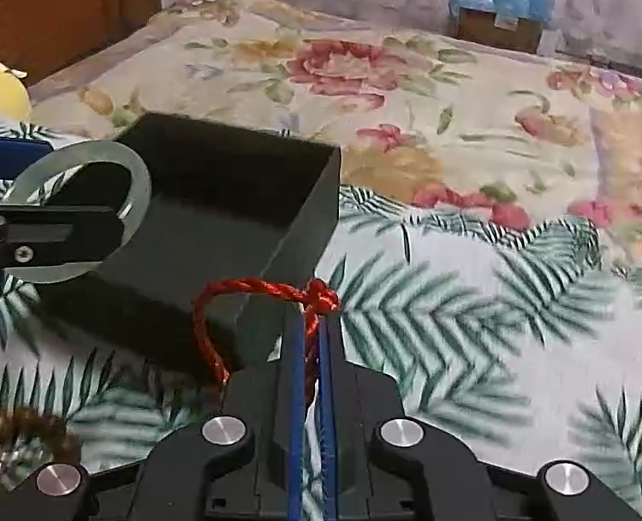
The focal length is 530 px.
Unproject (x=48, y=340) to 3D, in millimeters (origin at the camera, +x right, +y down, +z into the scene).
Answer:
(-142, 46, 250)

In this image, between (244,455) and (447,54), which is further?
(447,54)

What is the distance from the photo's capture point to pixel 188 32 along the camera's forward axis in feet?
3.88

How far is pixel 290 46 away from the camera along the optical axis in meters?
1.20

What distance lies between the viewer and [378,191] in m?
0.78

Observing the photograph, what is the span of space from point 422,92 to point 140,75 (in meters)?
0.59

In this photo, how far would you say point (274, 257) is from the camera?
218 millimetres

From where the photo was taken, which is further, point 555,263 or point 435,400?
point 555,263

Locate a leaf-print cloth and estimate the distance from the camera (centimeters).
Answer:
(529, 331), 25.7 centimeters

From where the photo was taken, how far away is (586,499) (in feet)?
0.21

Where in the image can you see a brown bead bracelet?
(4,435)

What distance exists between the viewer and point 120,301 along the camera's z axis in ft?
0.70

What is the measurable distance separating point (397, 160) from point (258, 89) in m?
0.37

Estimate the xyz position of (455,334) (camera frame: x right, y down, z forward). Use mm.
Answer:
(68, 38, 259)

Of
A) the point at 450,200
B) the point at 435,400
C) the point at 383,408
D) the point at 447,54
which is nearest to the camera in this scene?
the point at 383,408

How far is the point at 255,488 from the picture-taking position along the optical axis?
0.08 m

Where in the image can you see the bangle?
(135, 177)

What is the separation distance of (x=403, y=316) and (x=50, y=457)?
0.604 feet

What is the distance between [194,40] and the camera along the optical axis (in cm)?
116.1

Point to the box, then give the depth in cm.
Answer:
(306,211), 24.4 cm

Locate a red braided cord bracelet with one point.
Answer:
(221, 305)

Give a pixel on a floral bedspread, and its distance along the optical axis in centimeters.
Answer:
(401, 91), 105.0 centimeters

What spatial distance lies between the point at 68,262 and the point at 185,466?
10.6 centimetres
